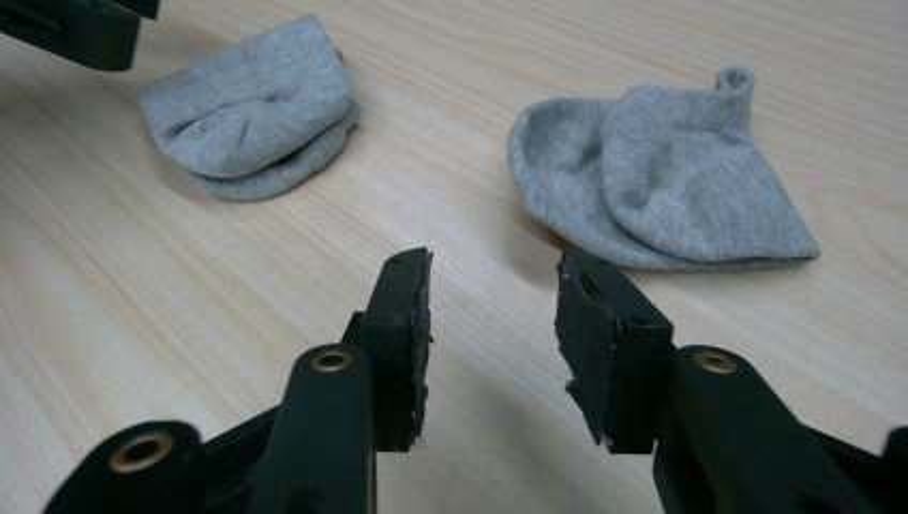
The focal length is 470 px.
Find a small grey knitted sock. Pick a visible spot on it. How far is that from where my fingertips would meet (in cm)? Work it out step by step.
Where the fingertips would meet: pixel (490, 283), depth ≈ 11.2 cm
Small grey knitted sock: pixel (240, 110), depth ≈ 17.3 cm
Forward = object depth − fingertip depth = 17.3 − 11.2 = 6.1 cm
Right of the fingertips ≈ -8.8 cm
Down from the fingertips ≈ -6.1 cm
Straight-line distance = √(forward² + right² + down²) = √(6.1² + (-8.8)² + (-6.1)²) = 12.3 cm
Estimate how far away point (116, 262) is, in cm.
16.3
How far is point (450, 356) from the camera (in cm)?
13.9
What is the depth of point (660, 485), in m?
0.070
